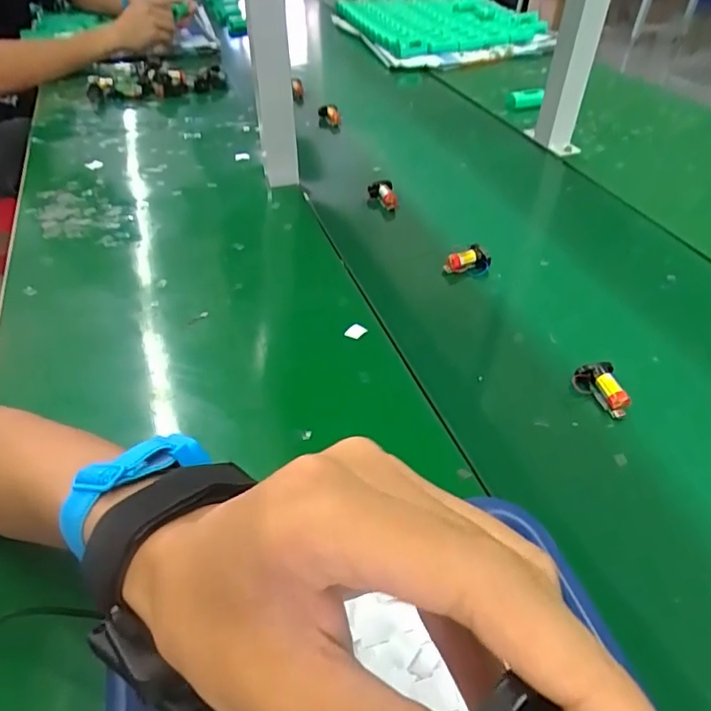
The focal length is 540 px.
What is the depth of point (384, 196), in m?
0.71
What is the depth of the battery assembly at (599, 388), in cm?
45.8
